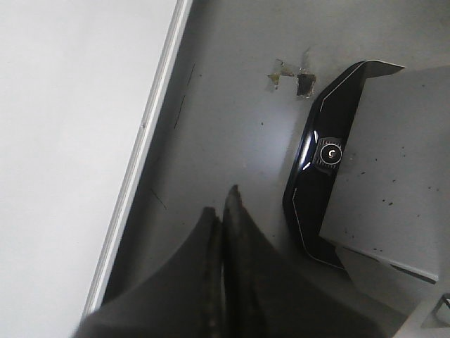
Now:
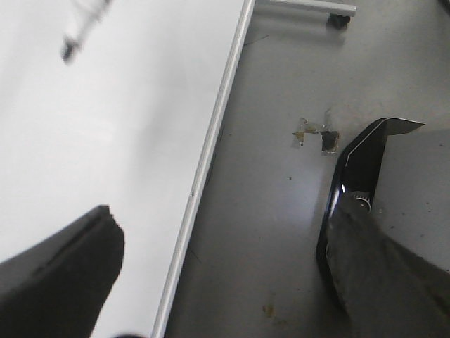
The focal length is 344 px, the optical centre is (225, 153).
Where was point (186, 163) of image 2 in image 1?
[136, 86]
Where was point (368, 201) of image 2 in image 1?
[339, 147]
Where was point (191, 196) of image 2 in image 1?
[142, 127]
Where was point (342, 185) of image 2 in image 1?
[315, 131]
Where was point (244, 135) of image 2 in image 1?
[215, 75]
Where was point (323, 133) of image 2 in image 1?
[299, 76]
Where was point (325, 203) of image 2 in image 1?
[295, 150]
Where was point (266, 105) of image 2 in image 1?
[240, 43]
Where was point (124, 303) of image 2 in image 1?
[59, 248]
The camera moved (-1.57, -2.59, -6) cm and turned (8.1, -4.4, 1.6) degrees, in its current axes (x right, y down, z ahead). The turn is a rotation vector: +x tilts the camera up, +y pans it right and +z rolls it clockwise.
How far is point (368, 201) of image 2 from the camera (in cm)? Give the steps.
Same point in image 1: (339, 147)
Lens distortion: small
Without the rotation = (339, 147) rotated by (-8.1, 4.4, -1.6) degrees = (371, 193)
Disparity in y = 193 − 201 = -8 px, too small to triangulate
Depth by eye ≈ 82.2 cm
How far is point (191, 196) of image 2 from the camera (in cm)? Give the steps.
Same point in image 1: (142, 127)
Lens distortion: small
Without the rotation = (142, 127) rotated by (-8.1, 4.4, -1.6) degrees = (170, 178)
Disparity in x = 170 − 191 = -21 px
Pixels from centre = 170 − 225 = -55 px
Depth = (focal length × move right − pixels from centre × move ahead) ÷ disparity = (344 × (-1.57) − (-55) × (-6)) ÷ (-21) = (-540.08 − 330) ÷ (-21) = -870.08 ÷ (-21) = 41.4 cm
